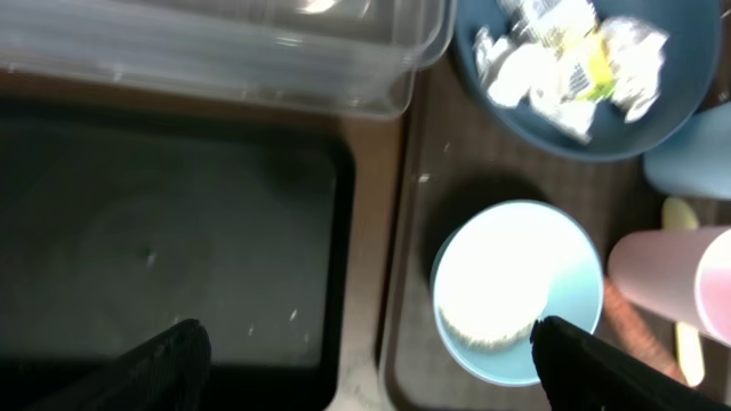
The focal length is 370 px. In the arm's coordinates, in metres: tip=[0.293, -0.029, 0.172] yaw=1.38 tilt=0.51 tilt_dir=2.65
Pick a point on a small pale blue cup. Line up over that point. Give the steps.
Small pale blue cup: at (504, 367)
Where the gripper would land: (327, 260)
Offset right in the image ~ 0.124 m
Offset up in the image ~ -0.074 m
Image right, in the arm's axes = (cos(yaw), sin(yaw)) = (cos(1.38), sin(1.38)) = (0.190, 0.982)
Image up, in the arm's axes = (-sin(yaw), cos(yaw)) = (-0.982, 0.190)
Move = offset right * image right + offset up * image up = 0.124 * (0.190, 0.982) + (-0.074) * (-0.982, 0.190) = (0.096, 0.108) m
Goal = tip + move = (0.293, -0.029) + (0.096, 0.108) = (0.389, 0.079) m
Distance to move = sqrt(0.096**2 + 0.108**2) = 0.144 m
Already lined up (within 0.02 m)? 0.144 >= 0.02, so no
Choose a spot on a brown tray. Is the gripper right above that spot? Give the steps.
Brown tray: at (473, 169)
Where the gripper would land: (327, 260)
Offset right in the image ~ 0.113 m
Offset up in the image ~ 0.070 m
Image right, in the arm's axes = (cos(yaw), sin(yaw)) = (cos(1.38), sin(1.38)) = (0.190, 0.982)
Image up, in the arm's axes = (-sin(yaw), cos(yaw)) = (-0.982, 0.190)
Move = offset right * image right + offset up * image up = 0.113 * (0.190, 0.982) + 0.070 * (-0.982, 0.190) = (-0.047, 0.124) m
Goal = tip + move = (0.293, -0.029) + (-0.047, 0.124) = (0.246, 0.095) m
Distance to move = sqrt((-0.047)**2 + 0.124**2) = 0.133 m
Lined up (within 0.02 m)? 0.133 >= 0.02, so no
